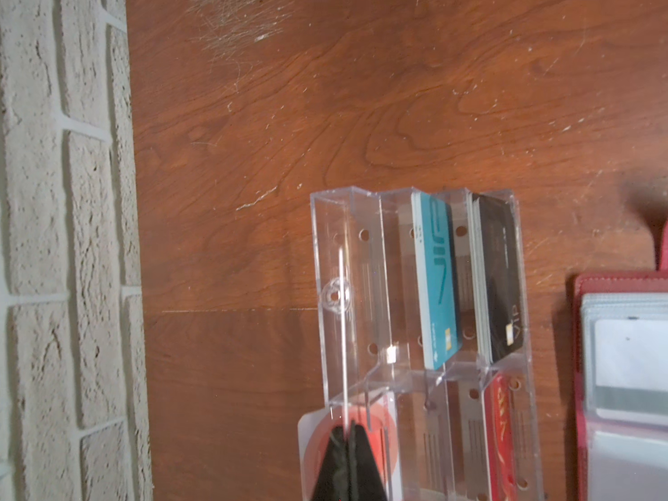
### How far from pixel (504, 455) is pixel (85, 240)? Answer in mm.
432

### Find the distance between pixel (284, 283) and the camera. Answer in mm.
282

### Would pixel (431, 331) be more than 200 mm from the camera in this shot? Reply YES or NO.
NO.

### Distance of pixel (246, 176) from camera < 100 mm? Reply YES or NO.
NO.

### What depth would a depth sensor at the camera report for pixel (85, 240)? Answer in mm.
342

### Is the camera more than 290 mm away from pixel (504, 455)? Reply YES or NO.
NO.

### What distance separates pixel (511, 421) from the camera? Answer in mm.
194

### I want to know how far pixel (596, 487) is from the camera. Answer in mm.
164

